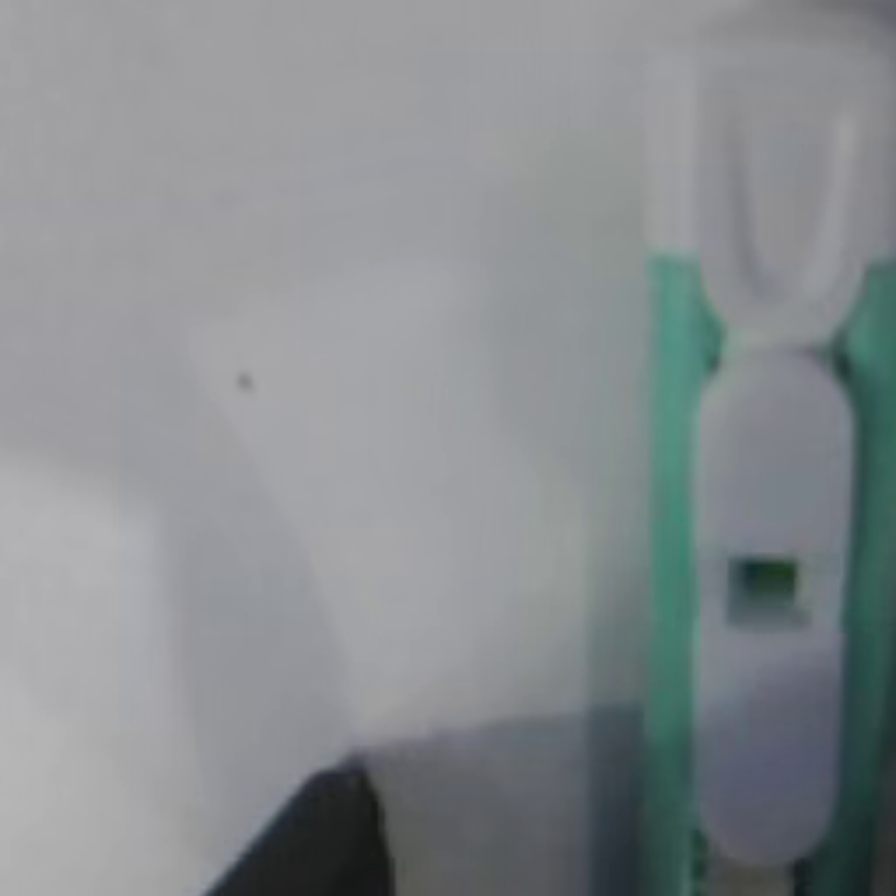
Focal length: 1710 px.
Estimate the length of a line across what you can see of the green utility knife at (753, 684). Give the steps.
Actual size ≈ 1.4 cm
Edges: (648, 682), (886, 687)
Apparent size = sqrt((886 - 648)^2 + (687 - 682)^2) = 238 px
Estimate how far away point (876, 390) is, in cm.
9.6
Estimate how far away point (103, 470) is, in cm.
11.2
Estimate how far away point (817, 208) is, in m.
0.092
